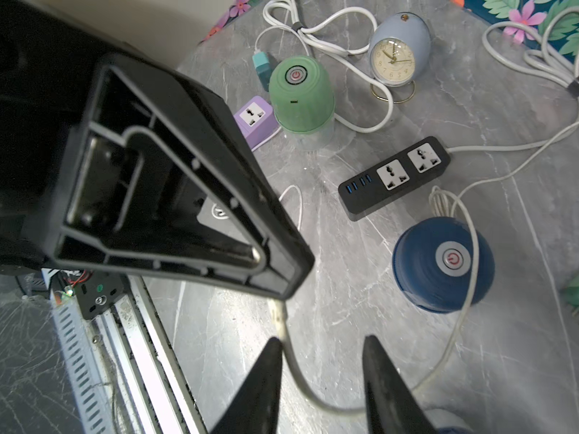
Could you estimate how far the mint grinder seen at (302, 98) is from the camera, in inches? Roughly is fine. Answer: Maybe 12 inches.
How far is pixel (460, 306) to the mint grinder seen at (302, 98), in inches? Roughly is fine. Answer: Estimated: 10 inches.
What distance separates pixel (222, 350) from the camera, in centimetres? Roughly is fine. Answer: I'd say 35 centimetres.
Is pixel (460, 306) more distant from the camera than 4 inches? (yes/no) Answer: Yes
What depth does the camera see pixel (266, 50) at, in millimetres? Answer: It's 492 millimetres away.
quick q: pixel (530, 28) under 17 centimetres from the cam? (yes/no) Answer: No
